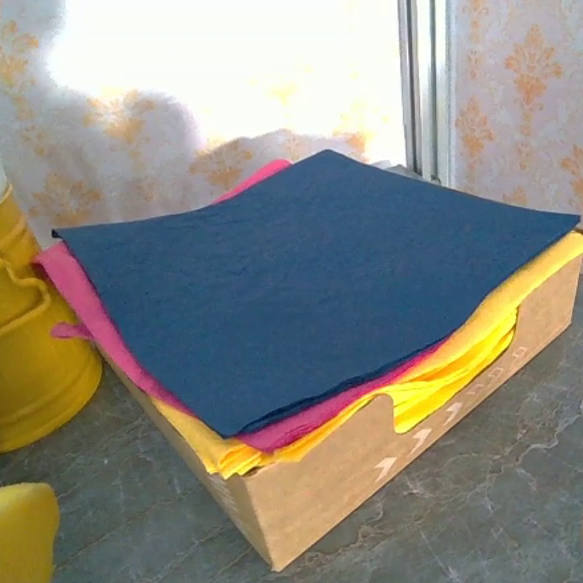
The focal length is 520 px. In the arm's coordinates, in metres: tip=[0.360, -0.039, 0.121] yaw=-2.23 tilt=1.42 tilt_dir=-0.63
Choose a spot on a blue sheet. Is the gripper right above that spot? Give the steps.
Blue sheet: pixel (270, 299)
Where the gripper would land: below the picture
Offset right in the picture ≈ -0.029 m
Offset up in the picture ≈ 0.133 m
Picture right, in the arm's axes = (cos(yaw), sin(yaw)) = (cos(-2.23), sin(-2.23)) = (-0.612, -0.790)
Picture up, in the arm's axes = (-sin(yaw), cos(yaw)) = (0.790, -0.612)
Move = offset right × picture right + offset up × picture up = -0.029 × (-0.612, -0.790) + 0.133 × (0.790, -0.612) = (0.123, -0.058) m
Target = tip + move = (0.360, -0.039) + (0.123, -0.058) = (0.483, -0.097) m
Distance to move = √(0.123² + (-0.058)²) = 0.136 m
Lined up (within 0.02 m)? 0.136 ≥ 0.02, so no
